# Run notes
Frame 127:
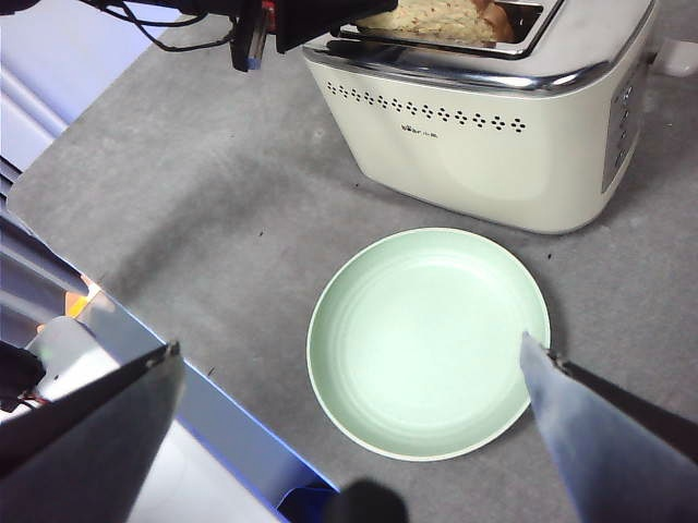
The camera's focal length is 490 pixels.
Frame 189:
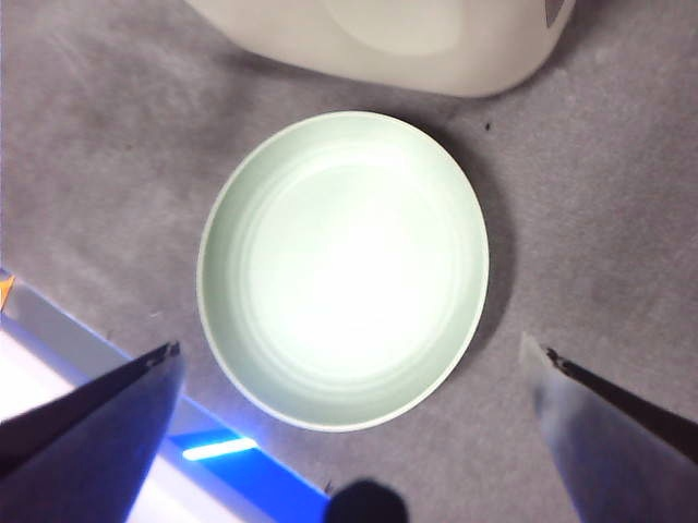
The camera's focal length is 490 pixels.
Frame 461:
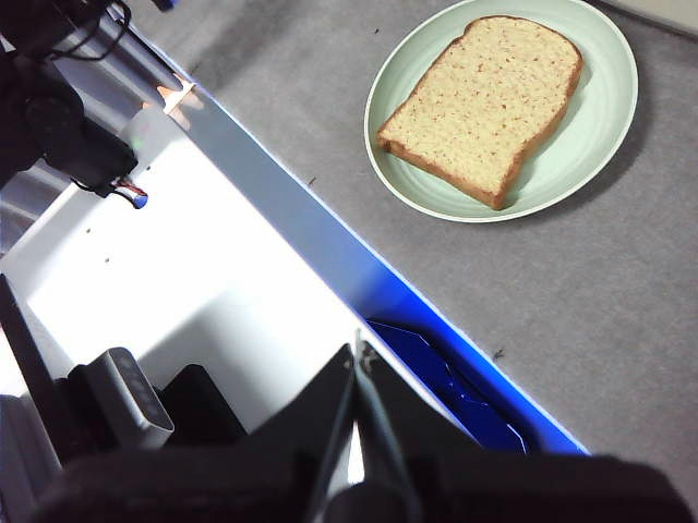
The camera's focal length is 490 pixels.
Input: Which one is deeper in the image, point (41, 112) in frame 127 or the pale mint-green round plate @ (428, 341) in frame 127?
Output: Point (41, 112) in frame 127.
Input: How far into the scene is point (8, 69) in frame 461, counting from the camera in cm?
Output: Approx. 36.6 cm.
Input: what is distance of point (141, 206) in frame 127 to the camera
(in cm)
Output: Approx. 64.4 cm.
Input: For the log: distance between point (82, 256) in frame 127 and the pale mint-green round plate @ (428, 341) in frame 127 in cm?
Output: Approx. 46.9 cm.
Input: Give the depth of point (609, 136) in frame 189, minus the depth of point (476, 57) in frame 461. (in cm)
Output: -10.8 cm.
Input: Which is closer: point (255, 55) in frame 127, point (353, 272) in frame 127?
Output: Point (255, 55) in frame 127.
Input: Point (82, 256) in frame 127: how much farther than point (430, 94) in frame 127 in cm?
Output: Approx. 29.7 cm.
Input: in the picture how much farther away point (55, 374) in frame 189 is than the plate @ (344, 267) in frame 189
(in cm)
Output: Approx. 9.3 cm.
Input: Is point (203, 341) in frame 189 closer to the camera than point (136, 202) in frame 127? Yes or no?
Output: Yes.
